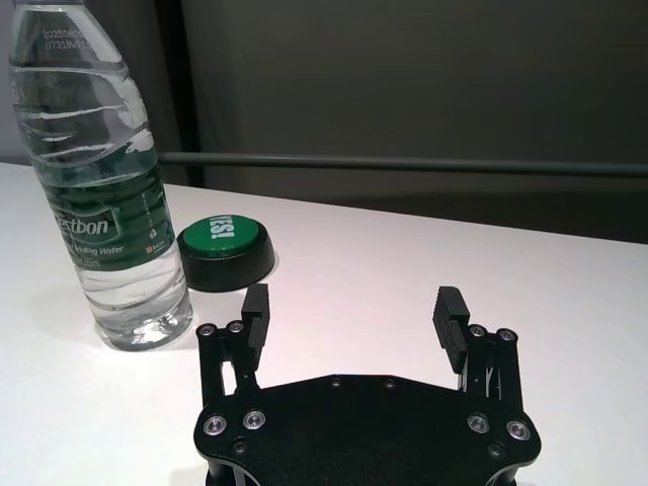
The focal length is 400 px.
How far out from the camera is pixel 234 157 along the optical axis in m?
0.77

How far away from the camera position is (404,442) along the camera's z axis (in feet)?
0.32

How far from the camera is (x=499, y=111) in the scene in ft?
2.71

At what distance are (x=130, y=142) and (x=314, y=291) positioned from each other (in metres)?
0.18

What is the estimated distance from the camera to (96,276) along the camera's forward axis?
0.780 feet

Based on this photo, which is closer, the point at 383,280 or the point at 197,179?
the point at 383,280

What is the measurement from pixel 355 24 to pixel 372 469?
2.770ft

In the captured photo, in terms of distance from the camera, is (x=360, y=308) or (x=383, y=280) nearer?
(x=360, y=308)

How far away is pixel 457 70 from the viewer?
79.6 centimetres

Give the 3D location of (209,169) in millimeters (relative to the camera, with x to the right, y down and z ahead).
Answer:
(-295, -196, 1003)

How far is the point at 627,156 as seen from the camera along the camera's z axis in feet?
2.73

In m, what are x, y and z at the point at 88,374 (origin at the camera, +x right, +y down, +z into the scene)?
(-0.152, 0.081, 0.254)

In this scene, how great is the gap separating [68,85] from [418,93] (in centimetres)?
75.6

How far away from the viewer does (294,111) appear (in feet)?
2.92

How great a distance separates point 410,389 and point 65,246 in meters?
0.40

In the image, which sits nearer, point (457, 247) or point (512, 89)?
point (457, 247)

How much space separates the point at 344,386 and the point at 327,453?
20 mm

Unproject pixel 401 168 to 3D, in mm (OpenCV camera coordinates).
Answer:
(138, -145, 732)

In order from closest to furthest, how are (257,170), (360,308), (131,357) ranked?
(131,357) < (360,308) < (257,170)

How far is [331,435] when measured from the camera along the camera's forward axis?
98 millimetres

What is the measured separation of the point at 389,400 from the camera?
10.7 cm

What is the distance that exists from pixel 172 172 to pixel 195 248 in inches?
31.48

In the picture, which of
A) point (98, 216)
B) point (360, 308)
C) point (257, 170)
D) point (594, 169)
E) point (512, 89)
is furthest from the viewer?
point (257, 170)
